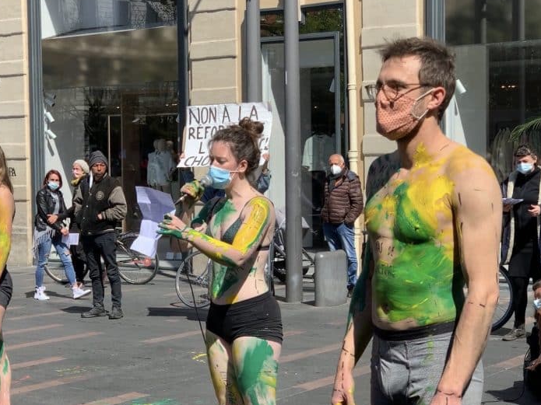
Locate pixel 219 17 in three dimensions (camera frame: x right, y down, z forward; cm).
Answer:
(-76, -273, 1521)

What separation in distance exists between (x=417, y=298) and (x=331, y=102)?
11.5 meters

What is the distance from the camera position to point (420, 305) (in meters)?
3.19

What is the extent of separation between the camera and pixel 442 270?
316 centimetres

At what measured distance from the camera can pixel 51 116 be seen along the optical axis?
17.7 m

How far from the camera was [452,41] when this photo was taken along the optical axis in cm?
1366

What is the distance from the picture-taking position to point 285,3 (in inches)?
466

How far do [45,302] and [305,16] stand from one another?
5.40 meters

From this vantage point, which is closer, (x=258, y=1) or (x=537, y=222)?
(x=537, y=222)

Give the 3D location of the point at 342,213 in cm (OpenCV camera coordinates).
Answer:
(90, 14, 1304)

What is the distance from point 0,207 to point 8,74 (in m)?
12.2

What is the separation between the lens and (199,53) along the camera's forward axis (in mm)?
15464

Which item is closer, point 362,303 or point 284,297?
point 362,303

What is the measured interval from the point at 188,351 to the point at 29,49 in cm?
993

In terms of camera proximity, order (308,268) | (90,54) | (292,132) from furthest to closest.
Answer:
(90,54) > (308,268) > (292,132)

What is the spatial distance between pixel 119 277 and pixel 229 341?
21.8 feet

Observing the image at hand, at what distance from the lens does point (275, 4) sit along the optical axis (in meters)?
14.7

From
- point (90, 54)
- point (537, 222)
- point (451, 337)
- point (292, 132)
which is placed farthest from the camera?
point (90, 54)

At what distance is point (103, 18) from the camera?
56.6 ft

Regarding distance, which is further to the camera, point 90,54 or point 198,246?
point 90,54

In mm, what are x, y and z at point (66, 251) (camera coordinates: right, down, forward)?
(-2645, 636, 13325)

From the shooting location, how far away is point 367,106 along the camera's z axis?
45.5 ft

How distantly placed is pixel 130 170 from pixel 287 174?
18.2 feet
